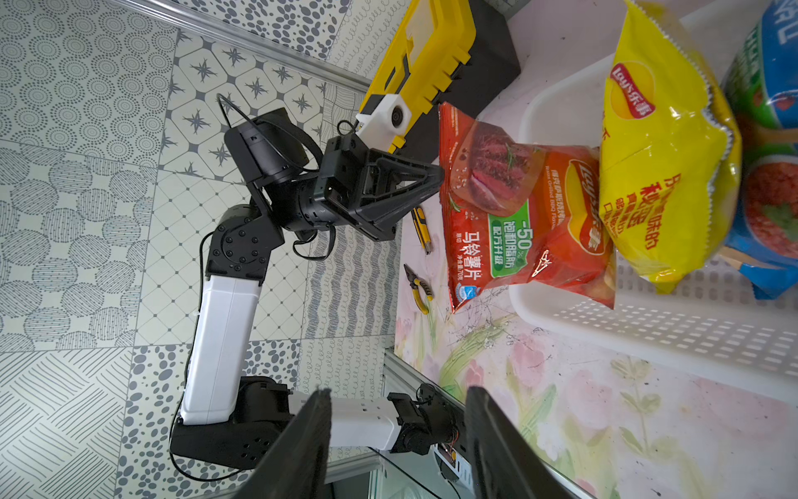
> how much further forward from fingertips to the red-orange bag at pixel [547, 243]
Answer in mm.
157
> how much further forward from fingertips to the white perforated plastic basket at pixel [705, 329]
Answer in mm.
129
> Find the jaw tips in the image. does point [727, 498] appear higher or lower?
Lower.
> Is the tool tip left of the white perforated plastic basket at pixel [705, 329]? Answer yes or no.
Yes.
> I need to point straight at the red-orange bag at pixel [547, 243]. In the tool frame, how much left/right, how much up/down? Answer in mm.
right: 131, then down: 21
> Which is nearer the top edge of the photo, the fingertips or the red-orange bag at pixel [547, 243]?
The red-orange bag at pixel [547, 243].
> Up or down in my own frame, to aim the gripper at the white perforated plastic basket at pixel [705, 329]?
down
